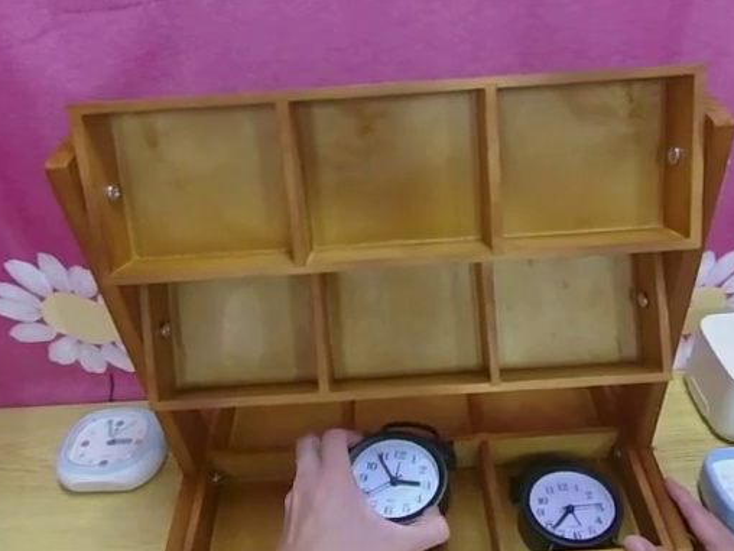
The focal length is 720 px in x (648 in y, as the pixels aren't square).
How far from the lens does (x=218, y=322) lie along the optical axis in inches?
23.63

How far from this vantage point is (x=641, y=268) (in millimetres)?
564

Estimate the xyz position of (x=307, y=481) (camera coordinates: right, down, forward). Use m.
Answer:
(-0.043, 0.166, 0.542)

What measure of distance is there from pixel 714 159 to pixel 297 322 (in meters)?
0.338

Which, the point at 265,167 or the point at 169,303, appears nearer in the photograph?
the point at 265,167

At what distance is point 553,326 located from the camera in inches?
23.04

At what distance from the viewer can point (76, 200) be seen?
0.458 metres

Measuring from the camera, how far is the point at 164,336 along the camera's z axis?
574 mm

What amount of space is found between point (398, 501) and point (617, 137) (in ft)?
1.124

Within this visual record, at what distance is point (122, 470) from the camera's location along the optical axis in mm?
702

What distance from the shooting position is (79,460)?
0.716 metres

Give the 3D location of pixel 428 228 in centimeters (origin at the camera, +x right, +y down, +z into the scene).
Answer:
(4.5, -3.8, 52.0)

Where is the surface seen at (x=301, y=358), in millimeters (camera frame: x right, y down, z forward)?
(-53, 75, 597)

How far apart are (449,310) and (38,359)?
0.467 m

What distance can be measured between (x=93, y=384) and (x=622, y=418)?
554 mm

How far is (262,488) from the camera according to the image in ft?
2.298

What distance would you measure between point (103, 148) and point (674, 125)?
15.03 inches

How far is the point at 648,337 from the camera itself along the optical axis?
56.4 cm

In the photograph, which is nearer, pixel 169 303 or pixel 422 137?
pixel 422 137

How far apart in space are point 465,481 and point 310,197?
1.167 feet
